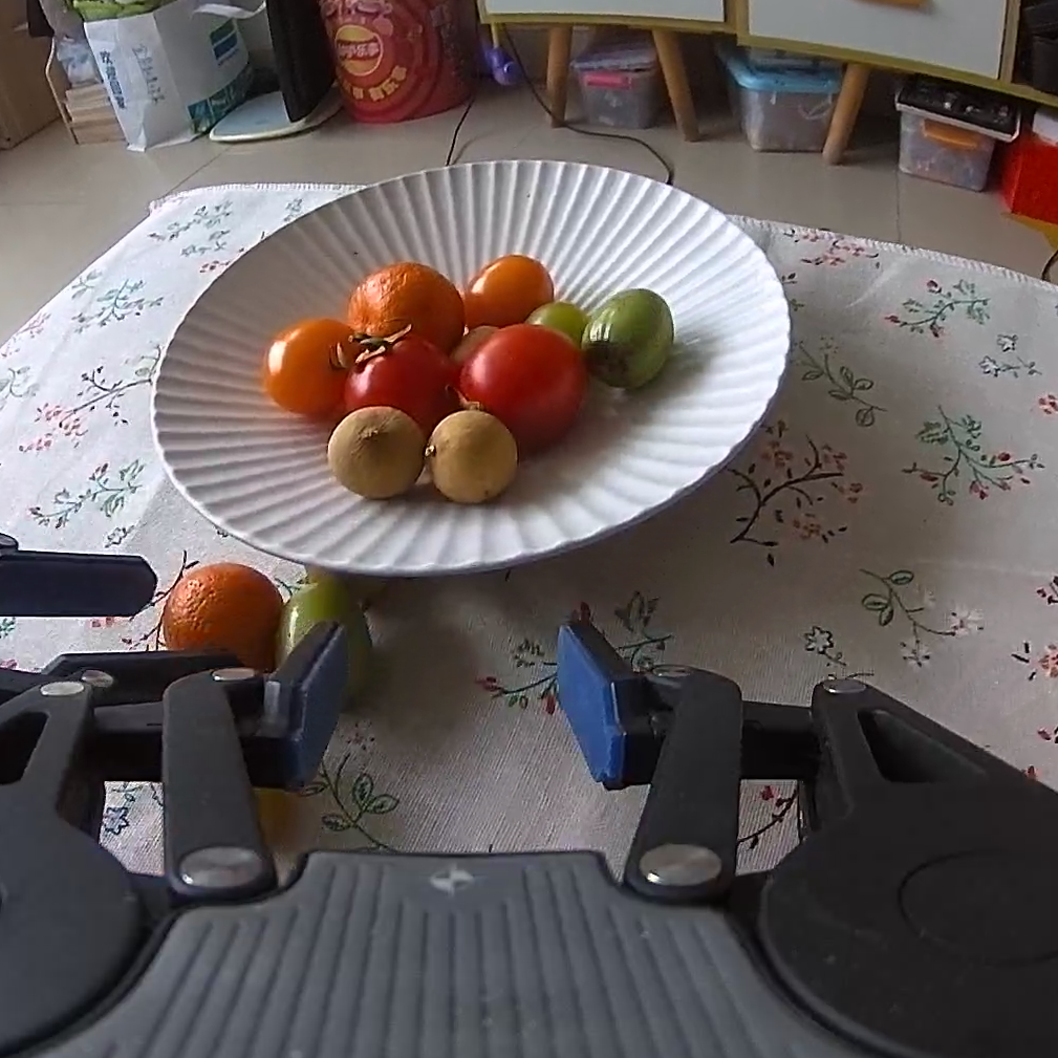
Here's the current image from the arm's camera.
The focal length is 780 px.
Operator: To place the green fruit seen at (x=626, y=339) at the small orange fruit seen at (x=400, y=296), which direction across the image would it travel, left or right?
Robot: left
Operator: Based on the image, is the green fruit seen at (x=626, y=339) less than 6 centimeters across? (yes/no)
Robot: yes
Operator: Hey, the place where the small orange fruit seen at (x=400, y=296) is: how would the bowl seen at (x=603, y=230) have to move to get there, in the camera's left/right, up/down and forward/back?
Robot: 7.5 centimeters to the left; 3.5 centimeters down; 3.8 centimeters back
